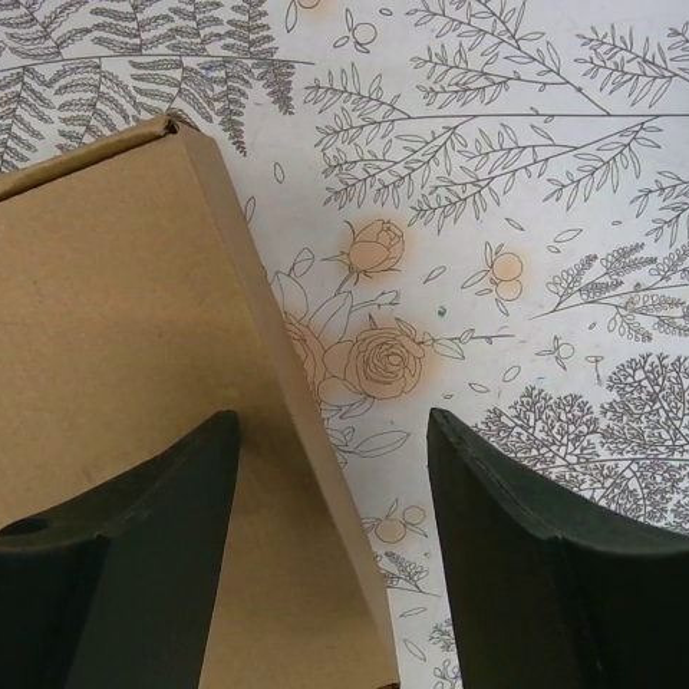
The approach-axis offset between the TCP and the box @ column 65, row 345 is 1.2 cm.
